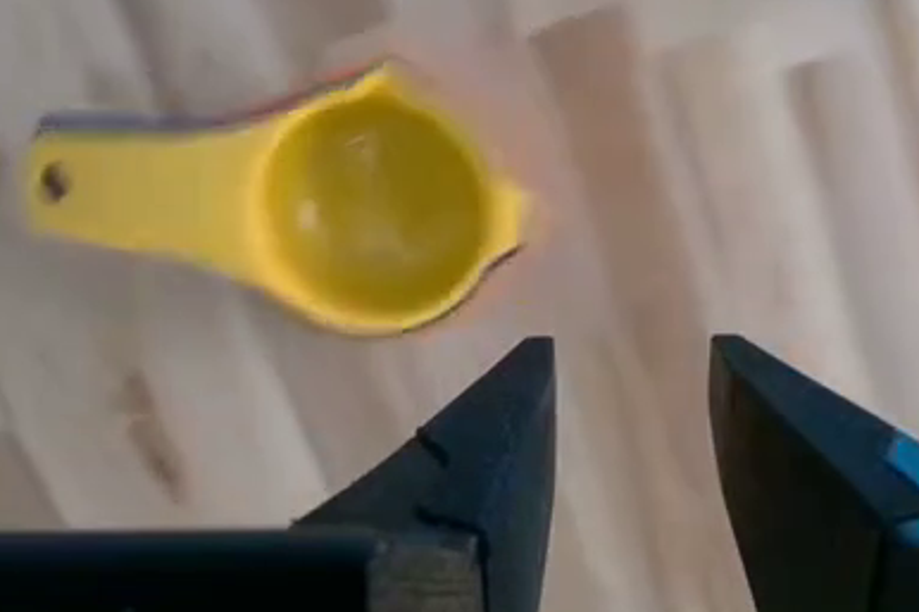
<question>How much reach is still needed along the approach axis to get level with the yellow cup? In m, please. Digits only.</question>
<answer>0.146</answer>
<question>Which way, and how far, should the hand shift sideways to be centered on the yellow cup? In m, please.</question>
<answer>0.088 to the left</answer>
